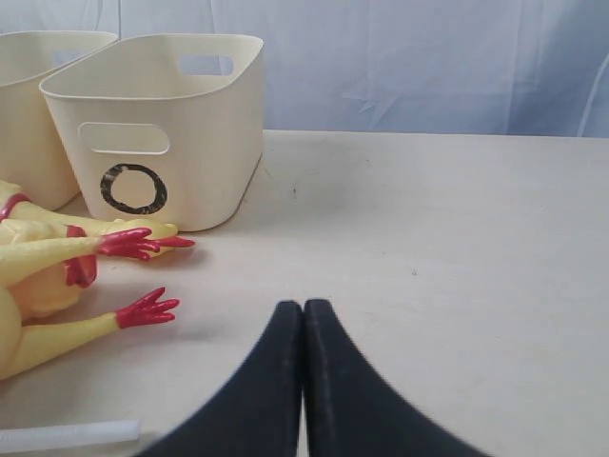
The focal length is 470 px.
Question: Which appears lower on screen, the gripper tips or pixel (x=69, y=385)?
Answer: Pixel (x=69, y=385)

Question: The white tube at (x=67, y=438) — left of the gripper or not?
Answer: Yes

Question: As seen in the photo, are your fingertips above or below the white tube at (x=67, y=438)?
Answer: Above

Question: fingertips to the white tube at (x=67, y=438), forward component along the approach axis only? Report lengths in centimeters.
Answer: Approximately 11.6 centimeters

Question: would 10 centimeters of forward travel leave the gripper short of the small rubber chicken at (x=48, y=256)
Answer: Yes

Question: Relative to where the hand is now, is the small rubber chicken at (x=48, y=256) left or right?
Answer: Left

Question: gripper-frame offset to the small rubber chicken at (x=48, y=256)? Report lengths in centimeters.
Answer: 17.1 centimeters left; 7.1 centimeters down; 19.1 centimeters forward

